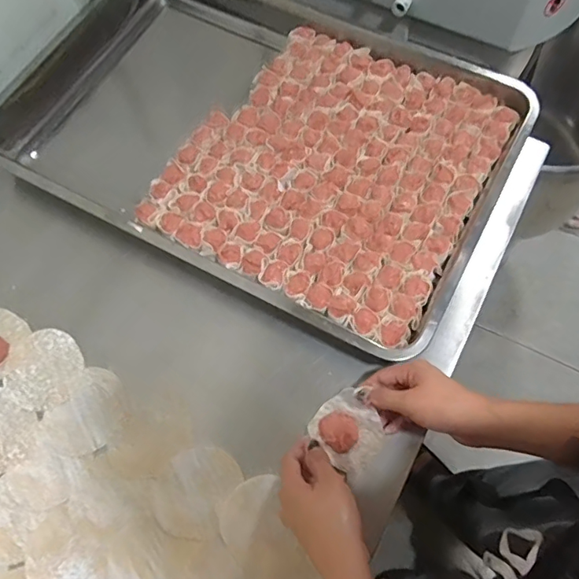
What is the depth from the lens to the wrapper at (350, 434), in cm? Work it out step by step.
Opposite edges: (324, 402), (375, 456)
True size across the view ≈ 7.4 cm
Size in pixels = √((375 - 324)² + (456 - 402)²) = 74 px
Focal length ≈ 500 px
Depth = focal length · true size / size in pixels = 500 · 7.4 / 74 = 50.0 cm
